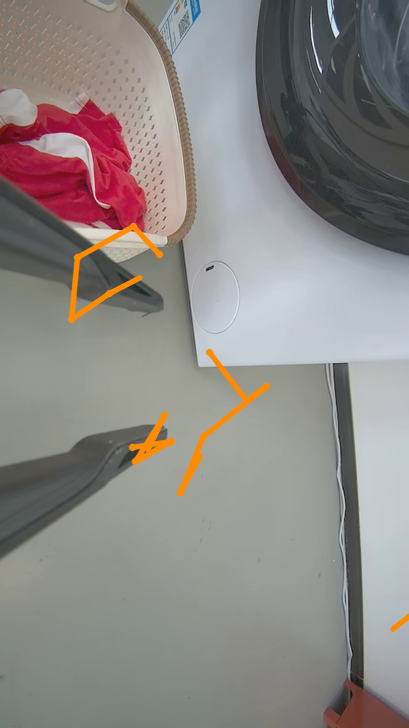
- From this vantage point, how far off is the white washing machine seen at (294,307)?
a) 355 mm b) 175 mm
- a)
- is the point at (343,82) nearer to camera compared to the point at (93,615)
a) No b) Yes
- b)
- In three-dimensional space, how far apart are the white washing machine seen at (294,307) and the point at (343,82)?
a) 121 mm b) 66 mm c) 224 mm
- c)
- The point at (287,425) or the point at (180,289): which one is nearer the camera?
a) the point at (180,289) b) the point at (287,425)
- a)
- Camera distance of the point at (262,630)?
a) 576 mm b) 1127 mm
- a)
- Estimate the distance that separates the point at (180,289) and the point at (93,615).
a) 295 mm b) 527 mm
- b)
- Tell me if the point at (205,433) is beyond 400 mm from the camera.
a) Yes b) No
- a)
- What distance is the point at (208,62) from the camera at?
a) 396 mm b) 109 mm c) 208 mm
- a)
